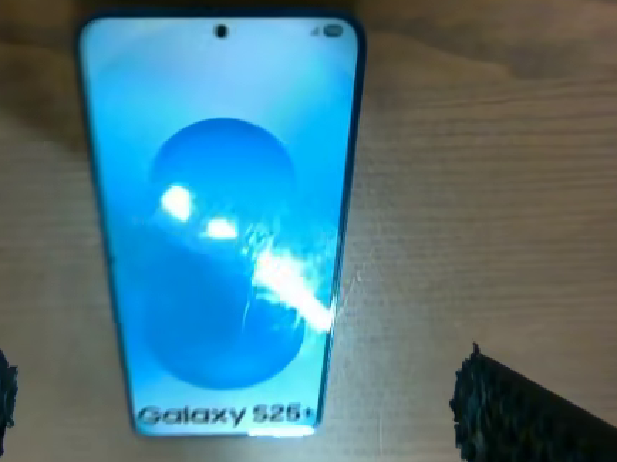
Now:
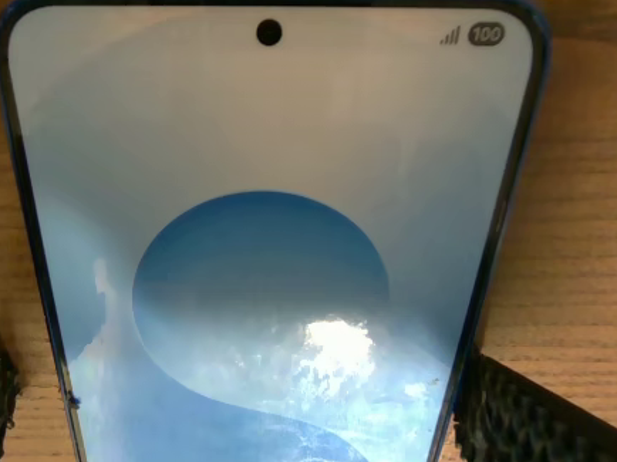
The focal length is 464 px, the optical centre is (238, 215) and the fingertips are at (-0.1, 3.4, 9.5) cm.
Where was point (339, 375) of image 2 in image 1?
[271, 235]
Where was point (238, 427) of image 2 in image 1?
[218, 271]
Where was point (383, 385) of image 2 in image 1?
[300, 240]
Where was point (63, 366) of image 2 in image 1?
[106, 235]
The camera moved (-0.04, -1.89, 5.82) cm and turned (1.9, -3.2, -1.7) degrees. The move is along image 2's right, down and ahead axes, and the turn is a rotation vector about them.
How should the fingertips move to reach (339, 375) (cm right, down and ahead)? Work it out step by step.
In image 1: (271, 235)
Lens distortion: small
Without the rotation = (271, 235) rotated by (-1.9, 3.2, 1.7) degrees = (296, 252)
Disparity in y = 252 - 375 = -123 px
Pixels from centre = 252 - 215 = 37 px
Depth = (focal length * move down - pixels from centre * move ahead) / disparity = (464 * (-1.89) - 37 * 5.82) / (-123) = (-876.96 - 215.34) / (-123) = -1092.3 / (-123) = 8.9 cm
Right of the camera = (x - centre x) * depth / focal length = (339 - 238) * 8.9 / 464 = 1.9 cm
Down from the camera = (y - centre y) * depth / focal length = (375 - 215) * 8.9 / 464 = 3.1 cm
Offset = (right, down, depth) - fingertips = (1.9, 3.1, 8.9) - (-0.1, 3.4, 9.5) = (2.0, -0.3, -0.6) cm
Between the fingers? maybe
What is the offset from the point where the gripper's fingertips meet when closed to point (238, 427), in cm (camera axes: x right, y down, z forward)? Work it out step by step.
In image 1: (218, 271)
Lens distortion: small
Without the rotation = (218, 271) rotated by (-1.9, 3.2, 1.7) degrees = (242, 286)
Disparity in y = 286 - 427 = -141 px
Pixels from centre = 286 - 215 = 71 px
Depth = (focal length * move down - pixels from centre * move ahead) / disparity = (464 * (-1.89) - 71 * 5.82) / (-141) = (-876.96 - 413.22) / (-141) = -1290.18 / (-141) = 9.2 cm
Right of the camera = (x - centre x) * depth / focal length = (238 - 238) * 9.2 / 464 = 0.0 cm
Down from the camera = (y - centre y) * depth / focal length = (427 - 215) * 9.2 / 464 = 4.2 cm
Offset = (right, down, depth) - fingertips = (0.0, 4.2, 9.2) - (-0.1, 3.4, 9.5) = (0.1, 0.8, -0.3) cm
Between the fingers? yes
